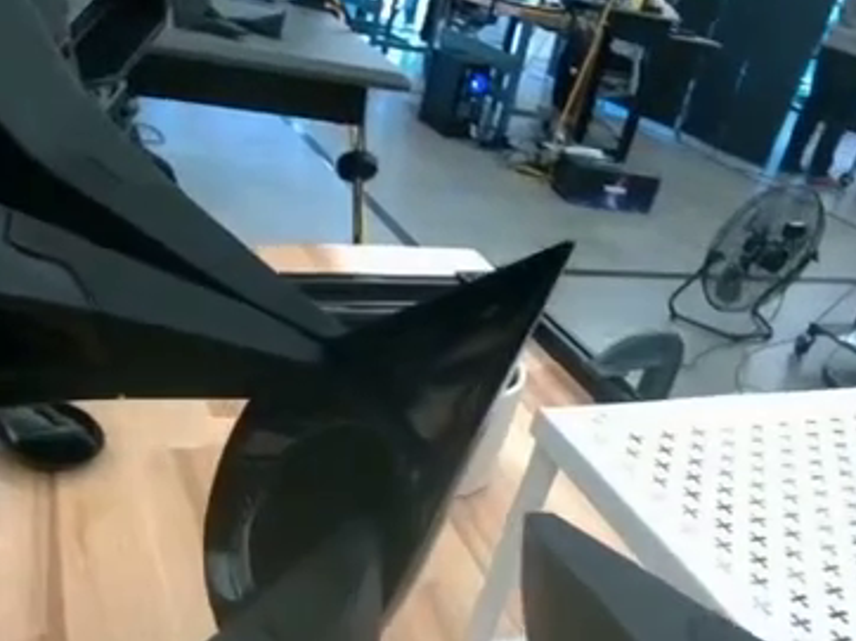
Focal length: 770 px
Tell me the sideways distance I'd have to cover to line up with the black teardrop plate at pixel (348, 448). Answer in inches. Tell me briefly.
Approximately 0.6 in to the left.

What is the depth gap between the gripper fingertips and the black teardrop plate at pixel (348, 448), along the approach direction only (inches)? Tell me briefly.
That'd be 0.6 in.

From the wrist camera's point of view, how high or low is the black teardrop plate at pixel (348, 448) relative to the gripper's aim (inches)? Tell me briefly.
Looks like 0.3 in up.

